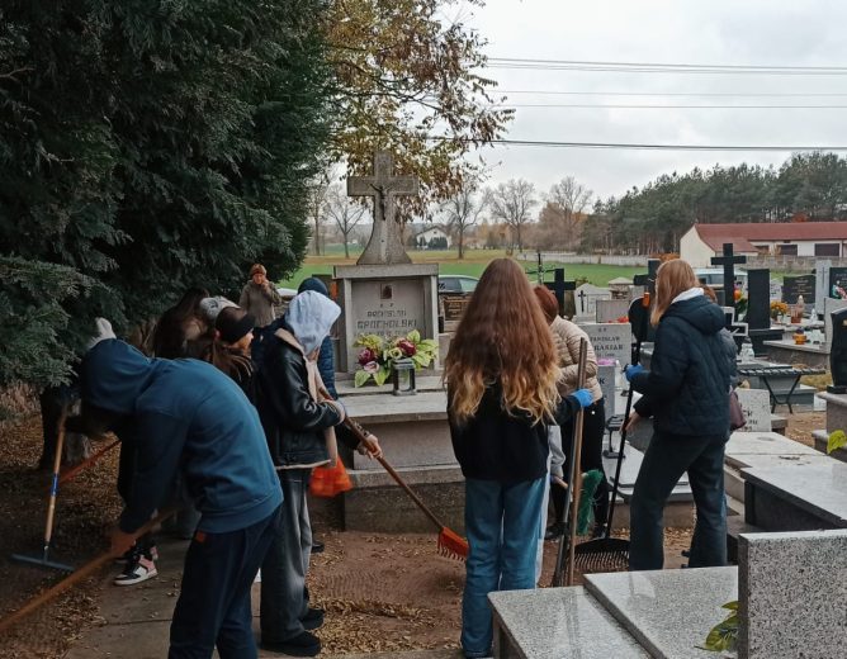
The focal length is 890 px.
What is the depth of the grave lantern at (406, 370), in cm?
782.4
